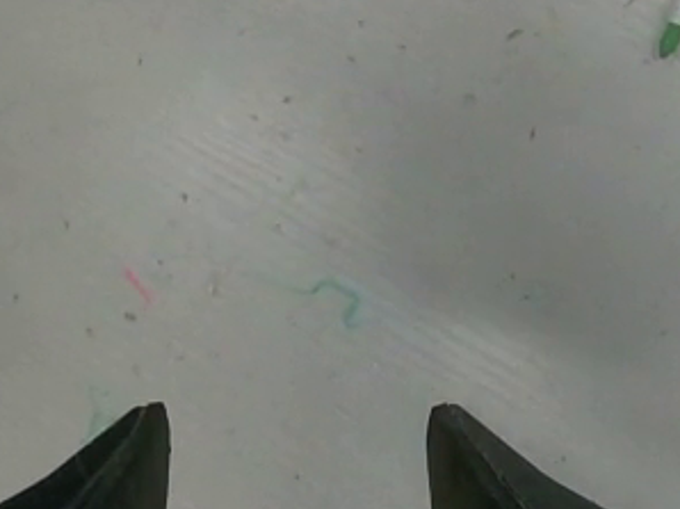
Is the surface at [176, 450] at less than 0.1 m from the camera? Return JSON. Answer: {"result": false}
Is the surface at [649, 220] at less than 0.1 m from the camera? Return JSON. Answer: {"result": false}
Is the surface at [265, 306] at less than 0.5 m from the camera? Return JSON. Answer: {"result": true}
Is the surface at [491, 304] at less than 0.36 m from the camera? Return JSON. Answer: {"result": true}
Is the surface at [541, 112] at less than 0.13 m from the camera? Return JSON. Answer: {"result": false}
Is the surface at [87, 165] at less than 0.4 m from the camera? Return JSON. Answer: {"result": true}
